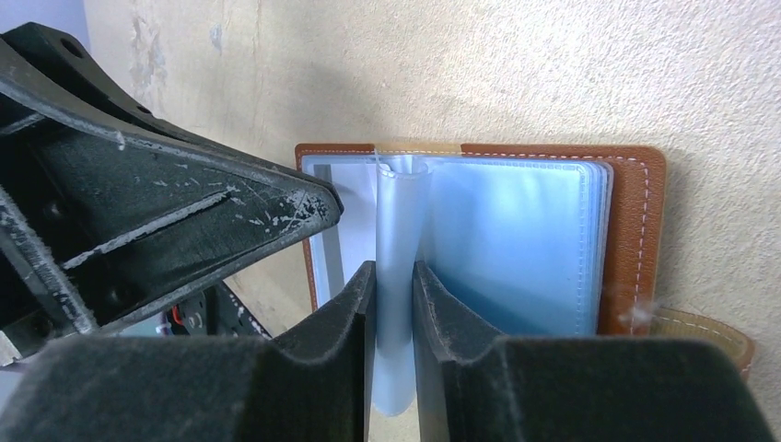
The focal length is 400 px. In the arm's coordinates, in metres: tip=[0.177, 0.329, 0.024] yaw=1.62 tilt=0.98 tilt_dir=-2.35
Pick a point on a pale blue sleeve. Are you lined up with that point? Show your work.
Pale blue sleeve: pixel (398, 222)
Going straight down, the gripper lands at: (421, 259)
Error right in the image ≈ 0.008 m (measured parallel to the ground, though from here the point appears left of the landing spot)
Error up in the image ≈ 0.020 m
Image right, in the arm's axes = (cos(yaw), sin(yaw)) = (cos(1.62), sin(1.62)) = (-0.049, 0.999)
Image up, in the arm's axes = (-sin(yaw), cos(yaw)) = (-0.999, -0.049)
Move = error right * image right + error up * image up = 0.008 * (-0.049, 0.999) + 0.020 * (-0.999, -0.049) = (-0.020, 0.007) m
Target = tip + move = (0.177, 0.329) + (-0.020, 0.007) = (0.157, 0.336) m
Length of the move = sqrt((-0.020)^2 + 0.007^2) = 0.021 m
Lined up (within 0.02 m)? 0.021 >= 0.02, so no
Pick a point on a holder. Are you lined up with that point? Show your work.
Holder: pixel (630, 231)
Going straight down, the gripper lands at: (421, 259)
Error right in the image ≈ 0.075 m
Error up in the image ≈ 0.025 m
Image right, in the arm's axes = (cos(yaw), sin(yaw)) = (cos(1.62), sin(1.62)) = (-0.049, 0.999)
Image up, in the arm's axes = (-sin(yaw), cos(yaw)) = (-0.999, -0.049)
Move = error right * image right + error up * image up = 0.075 * (-0.049, 0.999) + 0.025 * (-0.999, -0.049) = (-0.029, 0.074) m
Target = tip + move = (0.177, 0.329) + (-0.029, 0.074) = (0.148, 0.403) m
Length of the move = sqrt((-0.029)^2 + 0.074^2) = 0.079 m
Lined up (within 0.02 m)? 0.079 >= 0.02, so no
